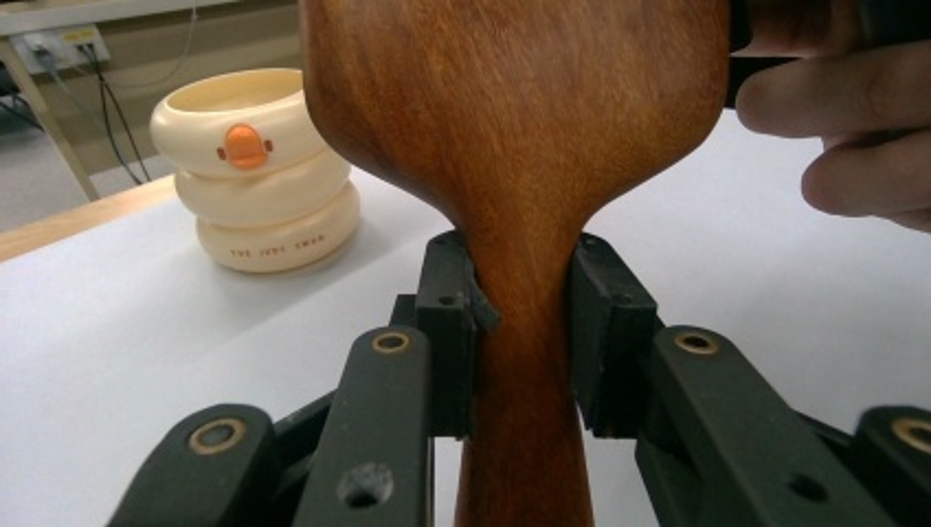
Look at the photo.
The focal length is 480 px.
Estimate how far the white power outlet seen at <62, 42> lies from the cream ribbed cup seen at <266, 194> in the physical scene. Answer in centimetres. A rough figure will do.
They're about 134 centimeters apart.
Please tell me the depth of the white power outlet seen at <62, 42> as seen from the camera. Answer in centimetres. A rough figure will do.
115 centimeters.
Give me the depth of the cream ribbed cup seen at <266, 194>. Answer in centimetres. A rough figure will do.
I'd estimate 26 centimeters.
